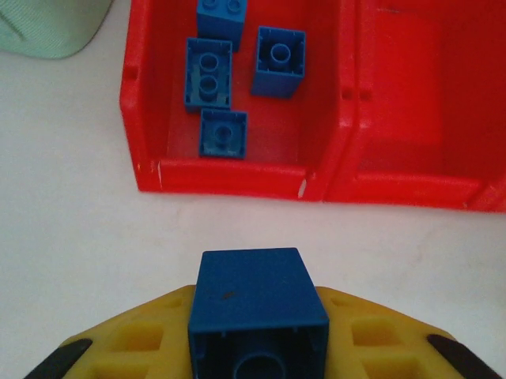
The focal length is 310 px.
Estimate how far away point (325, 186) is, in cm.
19.7
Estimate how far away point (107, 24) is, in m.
0.231
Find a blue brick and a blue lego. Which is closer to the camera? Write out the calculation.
Blue brick: pixel (208, 86), depth ≈ 21.8 cm
Blue lego: pixel (258, 323), depth ≈ 6.2 cm
Comparison: 6.2 < 21.8
Closer to the camera: blue lego
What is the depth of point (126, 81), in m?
0.153
